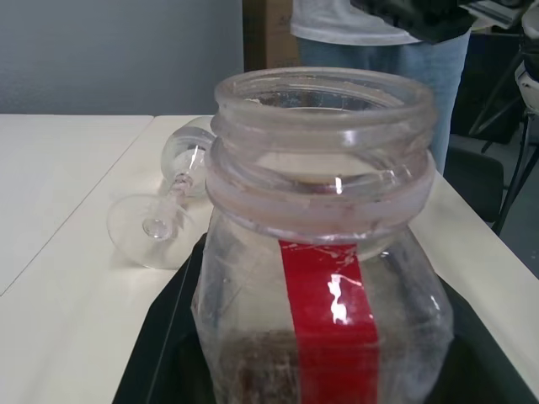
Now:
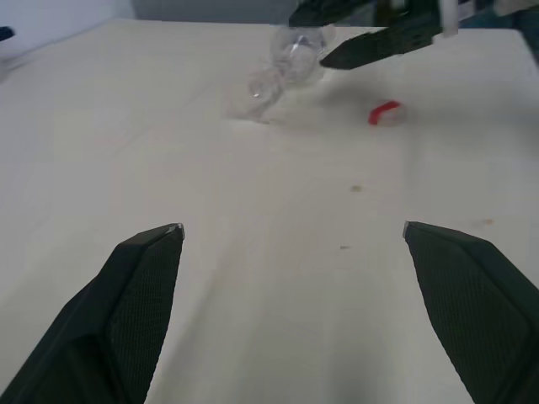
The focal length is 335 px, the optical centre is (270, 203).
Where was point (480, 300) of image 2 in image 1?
on the gripper
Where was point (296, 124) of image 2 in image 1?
hidden
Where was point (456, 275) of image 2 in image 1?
on the gripper
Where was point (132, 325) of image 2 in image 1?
on the gripper
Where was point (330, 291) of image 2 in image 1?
out of view
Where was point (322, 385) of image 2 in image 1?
out of view
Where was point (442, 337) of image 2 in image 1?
on the gripper
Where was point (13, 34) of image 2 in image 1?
out of view
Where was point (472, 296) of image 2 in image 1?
on the gripper
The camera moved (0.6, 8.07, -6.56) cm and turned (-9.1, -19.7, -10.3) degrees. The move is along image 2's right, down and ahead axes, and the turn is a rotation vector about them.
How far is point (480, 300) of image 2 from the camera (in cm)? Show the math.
Match in image 1: it moves with the camera, so can't triangulate
Depth ≈ 6.8 cm
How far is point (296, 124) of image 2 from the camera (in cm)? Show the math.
Match in image 1: hidden, so can't triangulate
Depth ≈ 34.3 cm
